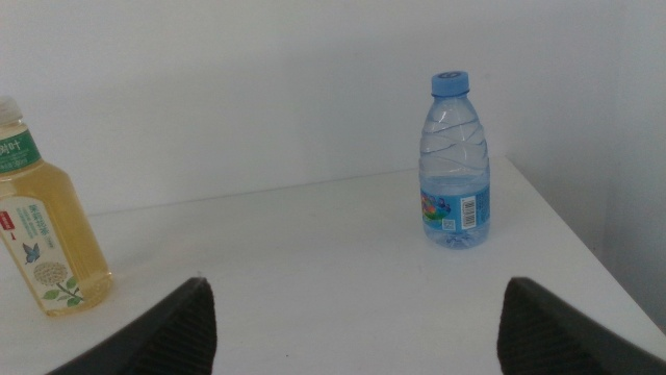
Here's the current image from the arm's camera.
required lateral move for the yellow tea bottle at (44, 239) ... left
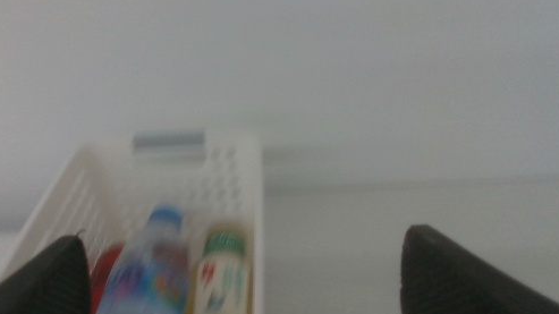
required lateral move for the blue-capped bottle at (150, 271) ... left
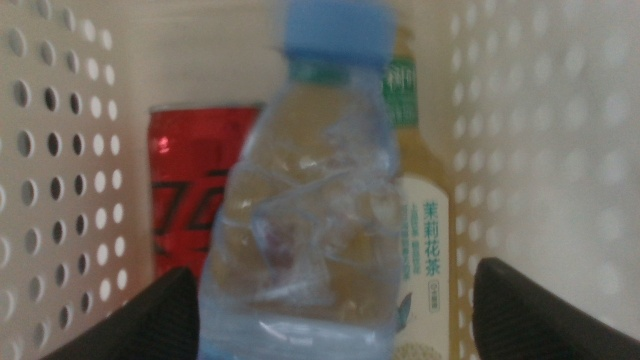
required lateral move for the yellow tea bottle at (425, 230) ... right
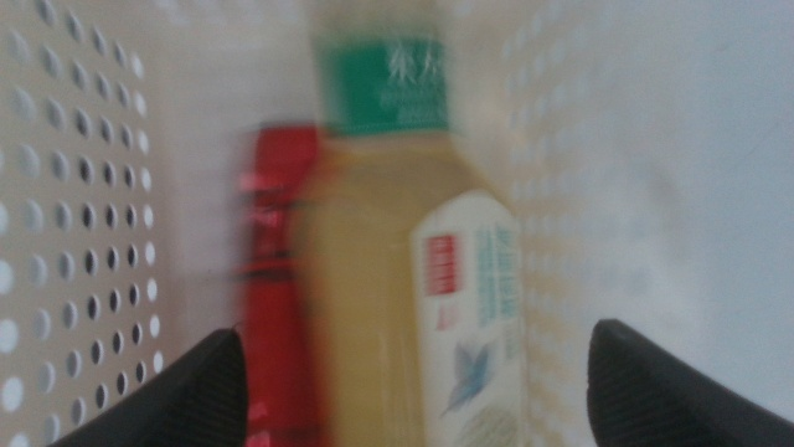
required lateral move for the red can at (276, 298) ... left
